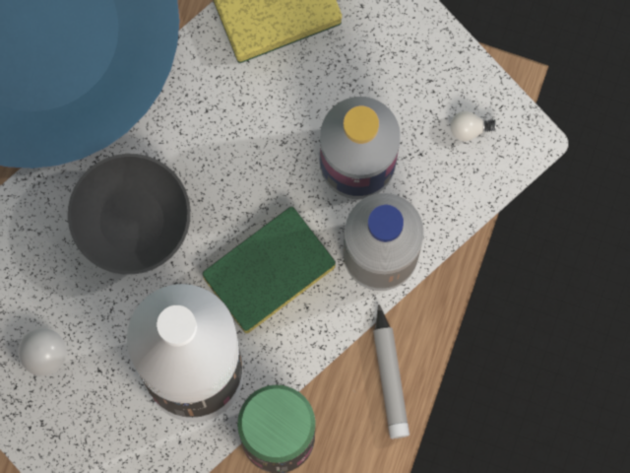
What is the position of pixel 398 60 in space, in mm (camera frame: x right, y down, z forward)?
(76, -161, 2287)

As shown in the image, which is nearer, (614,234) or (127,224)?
(127,224)

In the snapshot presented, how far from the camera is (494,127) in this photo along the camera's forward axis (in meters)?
2.26

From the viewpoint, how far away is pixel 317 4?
2.27m

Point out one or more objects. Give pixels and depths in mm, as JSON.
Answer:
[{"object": "bulb", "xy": [470, 125], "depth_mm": 2250}, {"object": "bottle", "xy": [358, 147], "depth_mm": 2132}]

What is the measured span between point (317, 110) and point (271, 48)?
0.231ft

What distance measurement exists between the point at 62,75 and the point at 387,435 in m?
0.44

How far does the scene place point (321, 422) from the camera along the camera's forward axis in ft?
7.32

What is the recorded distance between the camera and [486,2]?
122.82 inches

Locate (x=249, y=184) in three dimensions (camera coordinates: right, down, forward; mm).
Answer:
(-59, -47, 2267)

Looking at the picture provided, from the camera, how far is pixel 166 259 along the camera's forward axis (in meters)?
2.22

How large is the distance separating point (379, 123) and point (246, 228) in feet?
0.63

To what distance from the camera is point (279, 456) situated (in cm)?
210.2

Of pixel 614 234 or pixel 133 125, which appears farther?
pixel 614 234

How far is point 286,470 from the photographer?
86.49 inches

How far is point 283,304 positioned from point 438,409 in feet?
2.75

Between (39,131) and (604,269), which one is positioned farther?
(604,269)

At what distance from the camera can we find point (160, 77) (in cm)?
226.2
